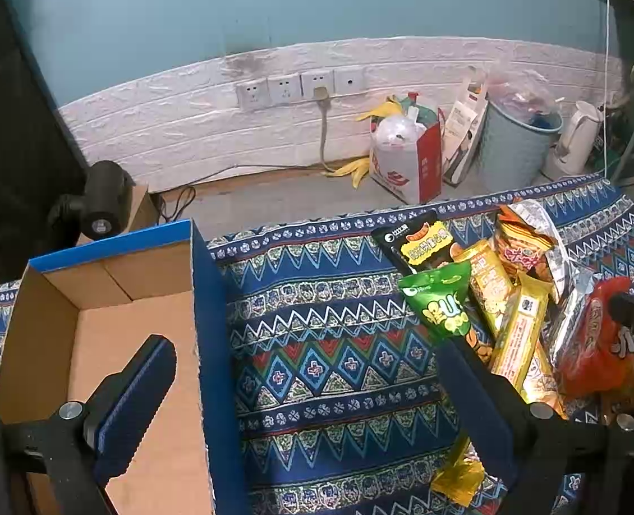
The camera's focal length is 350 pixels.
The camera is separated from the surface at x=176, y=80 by seventy-three centimetres.
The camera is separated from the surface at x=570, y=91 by eighty-eight centimetres.
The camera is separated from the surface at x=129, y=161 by eighty-eight centimetres.
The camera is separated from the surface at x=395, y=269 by thirty-nine centimetres.
